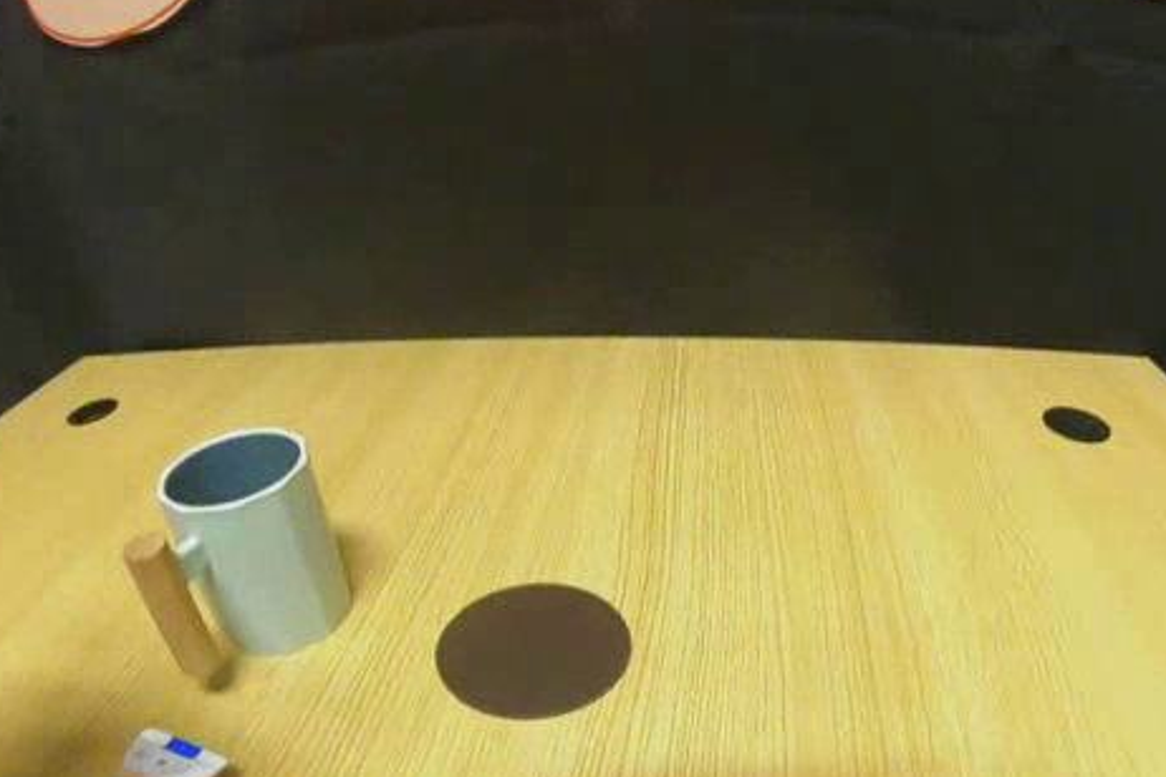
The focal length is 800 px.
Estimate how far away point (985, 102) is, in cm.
46.8
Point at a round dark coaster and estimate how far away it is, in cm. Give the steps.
Position in the image: (533, 649)
Opposite edges: (437, 650), (629, 650)
Apparent size = 629 - 437 = 192 px
True size ≈ 9.5 cm
Distance from the camera = focal length · true size / apparent size = 800 · 9.5 / 192 = 39.6 cm
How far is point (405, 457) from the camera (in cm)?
55.5
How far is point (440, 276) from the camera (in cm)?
72.7
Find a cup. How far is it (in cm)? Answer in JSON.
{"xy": [241, 548], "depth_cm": 35.5}
